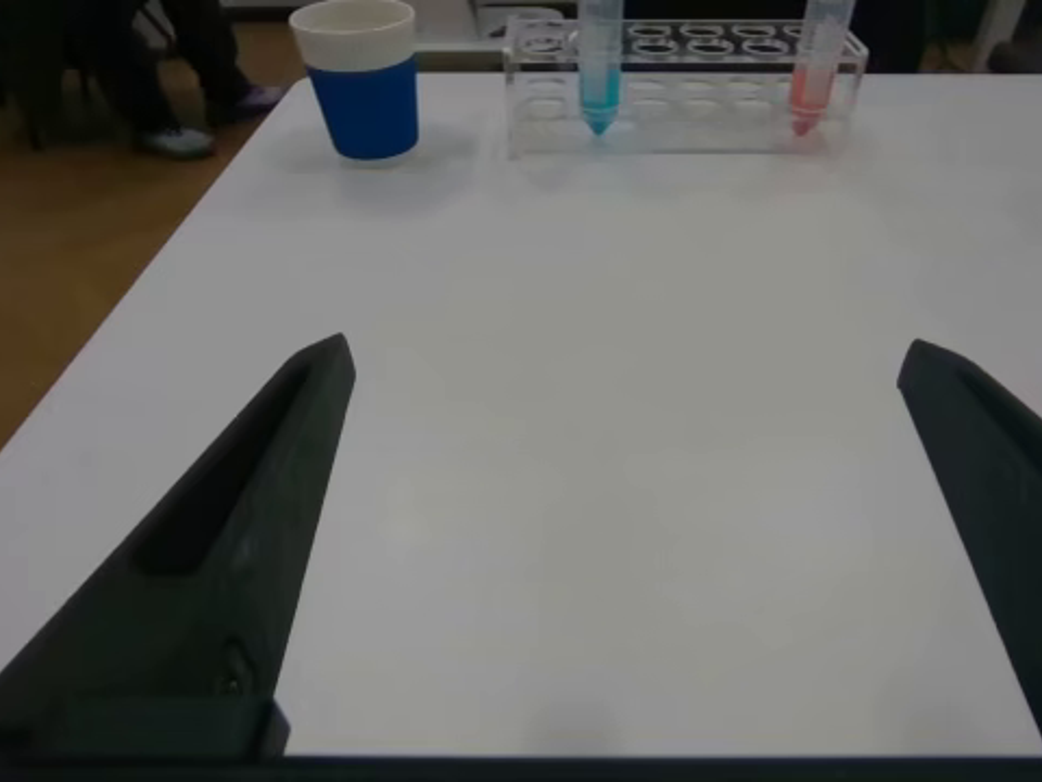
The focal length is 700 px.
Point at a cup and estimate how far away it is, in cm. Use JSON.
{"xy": [354, 33], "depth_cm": 41.2}
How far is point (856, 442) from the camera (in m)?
0.30
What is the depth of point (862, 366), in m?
0.33
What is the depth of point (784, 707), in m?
0.22
